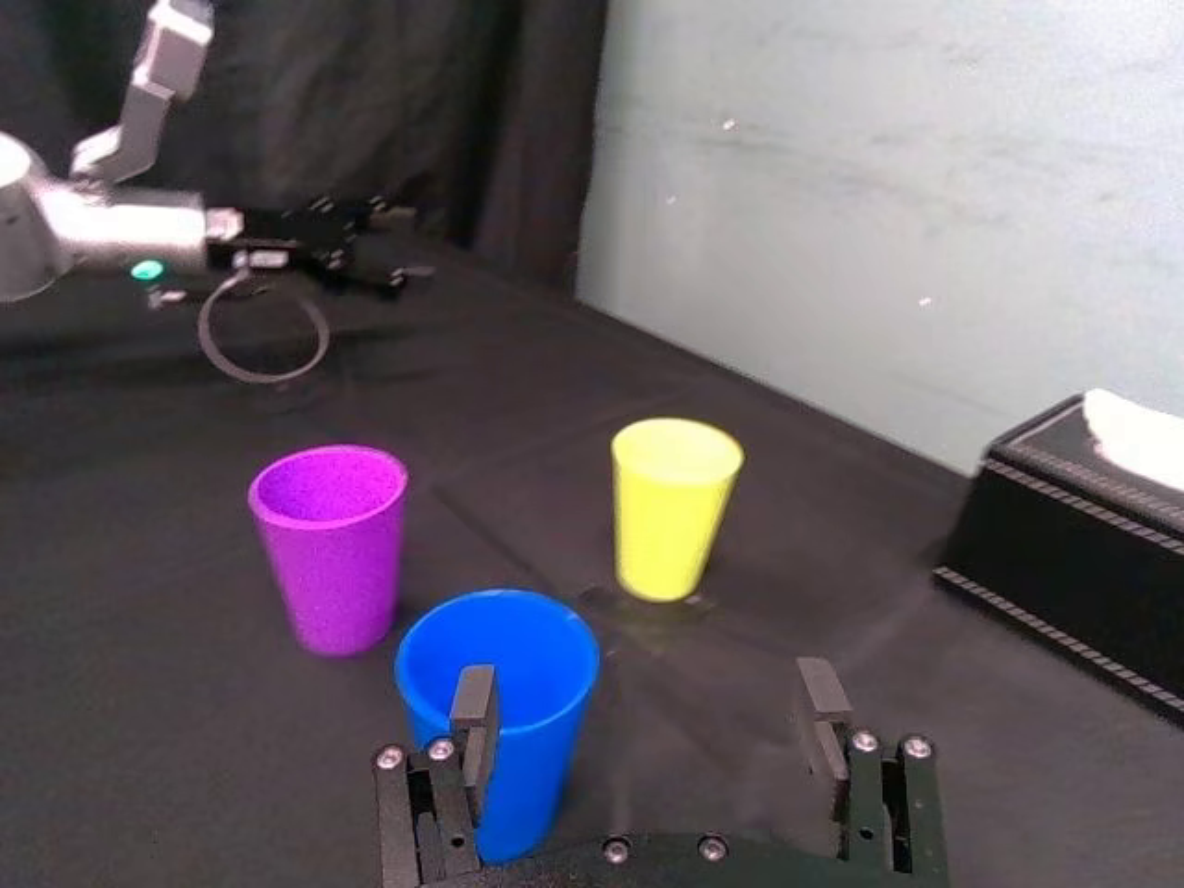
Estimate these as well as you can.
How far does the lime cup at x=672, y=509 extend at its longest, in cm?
9.7
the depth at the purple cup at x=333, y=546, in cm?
29.5
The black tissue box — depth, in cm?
35.3
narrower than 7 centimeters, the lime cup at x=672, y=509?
yes
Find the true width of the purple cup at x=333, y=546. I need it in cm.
5.5
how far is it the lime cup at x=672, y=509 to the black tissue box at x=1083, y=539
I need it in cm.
20.2
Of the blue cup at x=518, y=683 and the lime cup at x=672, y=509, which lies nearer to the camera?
blue cup
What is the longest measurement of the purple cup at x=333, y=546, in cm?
9.5
